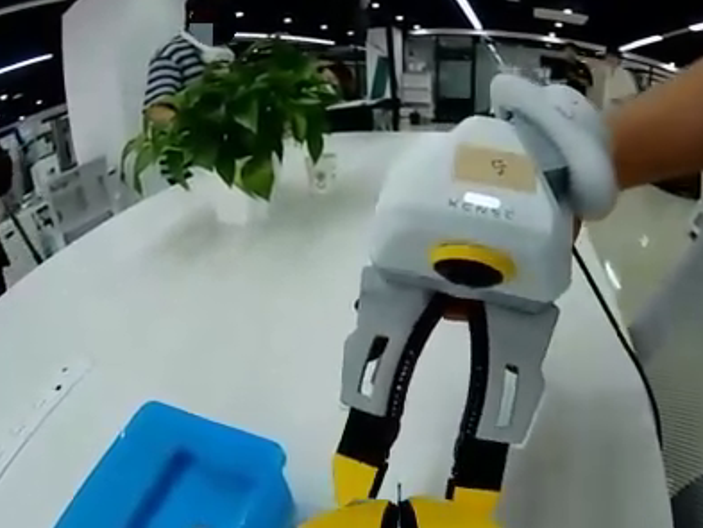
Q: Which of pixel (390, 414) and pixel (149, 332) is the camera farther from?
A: pixel (149, 332)
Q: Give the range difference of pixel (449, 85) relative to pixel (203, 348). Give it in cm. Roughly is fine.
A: 510
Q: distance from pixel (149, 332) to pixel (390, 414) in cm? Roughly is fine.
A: 37
